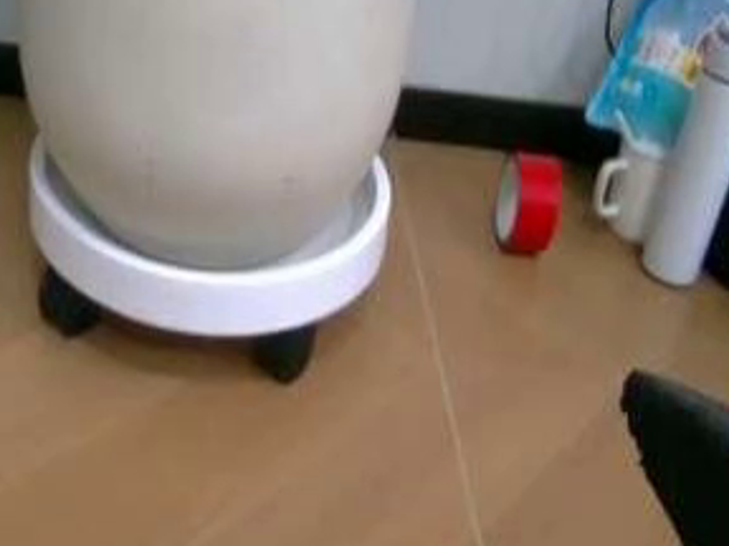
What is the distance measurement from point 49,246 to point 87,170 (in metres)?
0.093

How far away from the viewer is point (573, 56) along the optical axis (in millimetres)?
1278

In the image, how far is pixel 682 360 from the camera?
1000 mm

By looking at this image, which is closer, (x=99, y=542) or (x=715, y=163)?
(x=99, y=542)

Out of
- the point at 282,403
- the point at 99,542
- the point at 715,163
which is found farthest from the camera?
the point at 715,163

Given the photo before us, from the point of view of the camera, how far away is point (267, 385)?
32.47 inches

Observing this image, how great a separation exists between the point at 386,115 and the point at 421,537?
29.4 centimetres

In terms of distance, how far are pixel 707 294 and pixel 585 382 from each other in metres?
0.262

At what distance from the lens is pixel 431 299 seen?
98.9 cm

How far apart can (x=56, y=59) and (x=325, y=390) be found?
1.169ft

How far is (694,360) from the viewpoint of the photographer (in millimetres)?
1003

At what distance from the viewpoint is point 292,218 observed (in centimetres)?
75.4

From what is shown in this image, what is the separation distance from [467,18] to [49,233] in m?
0.692

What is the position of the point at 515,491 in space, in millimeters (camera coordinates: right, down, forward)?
(136, 154, 791)

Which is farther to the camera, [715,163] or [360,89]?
[715,163]

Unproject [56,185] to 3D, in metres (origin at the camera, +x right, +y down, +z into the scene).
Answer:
(-0.312, -0.069, 0.800)

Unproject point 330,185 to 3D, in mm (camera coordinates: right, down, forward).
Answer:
(-33, -59, 763)

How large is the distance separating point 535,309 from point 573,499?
250 millimetres

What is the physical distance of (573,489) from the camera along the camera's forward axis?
0.807 meters

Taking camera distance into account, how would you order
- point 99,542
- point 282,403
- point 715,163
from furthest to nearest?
point 715,163 > point 282,403 > point 99,542

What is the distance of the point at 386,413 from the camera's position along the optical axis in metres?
0.832

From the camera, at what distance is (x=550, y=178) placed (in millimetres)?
1065
